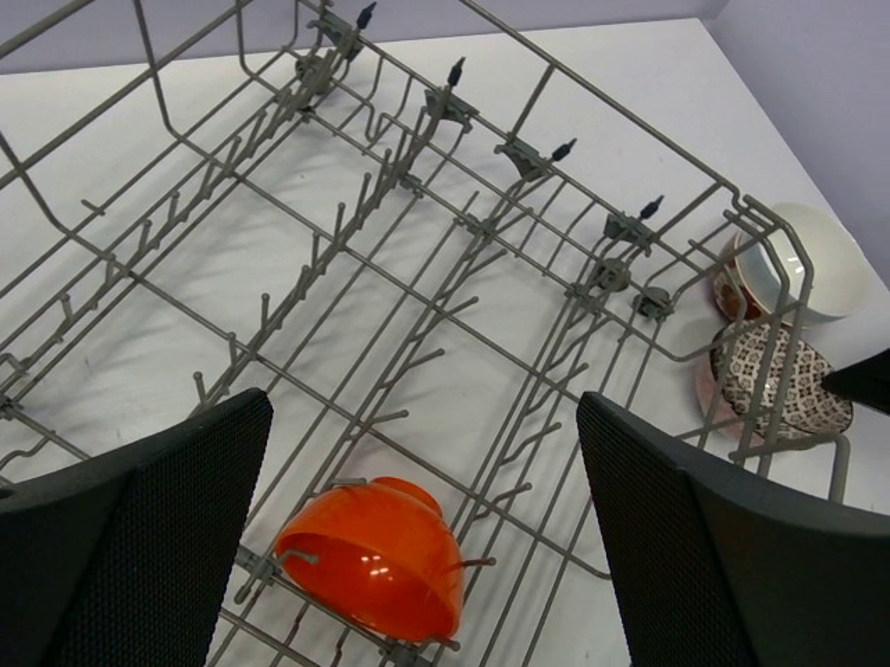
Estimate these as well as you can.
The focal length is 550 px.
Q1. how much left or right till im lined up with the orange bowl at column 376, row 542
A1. Left 2.7 centimetres.

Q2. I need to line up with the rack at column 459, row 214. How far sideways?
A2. Right 1.6 centimetres.

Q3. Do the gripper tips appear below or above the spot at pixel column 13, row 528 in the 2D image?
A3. Above.

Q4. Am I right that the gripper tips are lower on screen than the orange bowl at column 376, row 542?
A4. No.

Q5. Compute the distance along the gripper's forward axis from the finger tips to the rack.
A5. 30.3 centimetres.

